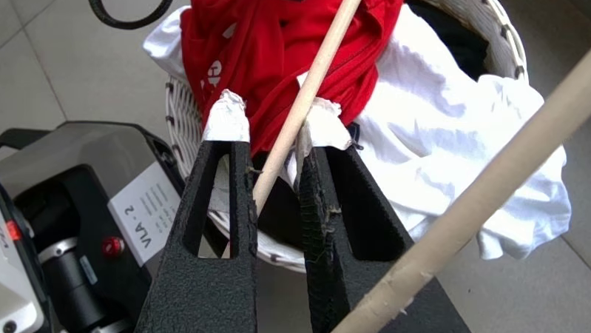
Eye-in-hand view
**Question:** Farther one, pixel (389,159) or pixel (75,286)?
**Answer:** pixel (75,286)

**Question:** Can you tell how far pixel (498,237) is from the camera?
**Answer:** 42.5 cm

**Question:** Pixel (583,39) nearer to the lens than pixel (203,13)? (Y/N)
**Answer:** N

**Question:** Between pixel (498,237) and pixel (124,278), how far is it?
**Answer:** 46.8 cm

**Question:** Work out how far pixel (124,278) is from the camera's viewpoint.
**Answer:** 65.2 cm

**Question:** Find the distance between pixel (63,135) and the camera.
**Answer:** 71.2 cm

